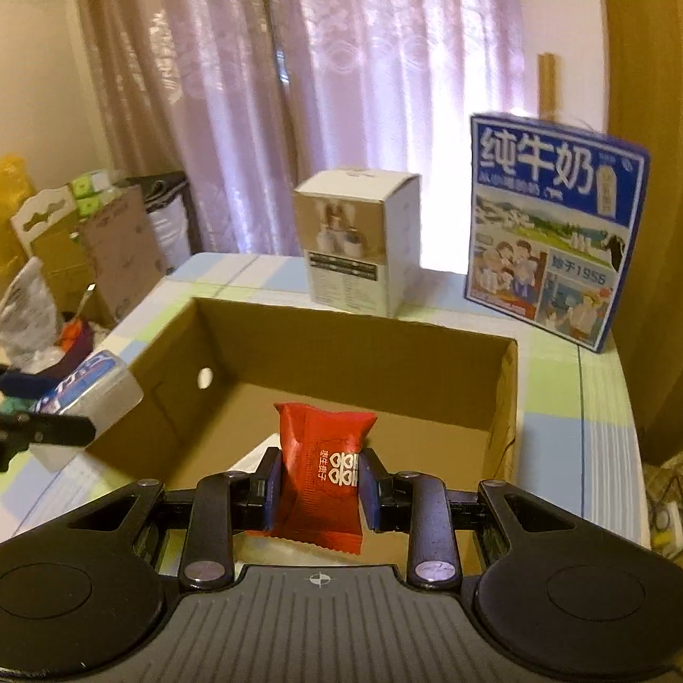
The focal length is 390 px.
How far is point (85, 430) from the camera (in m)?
0.196
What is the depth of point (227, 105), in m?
1.251
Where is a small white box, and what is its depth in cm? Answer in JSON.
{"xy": [356, 219], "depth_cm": 46.4}
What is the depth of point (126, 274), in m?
1.237
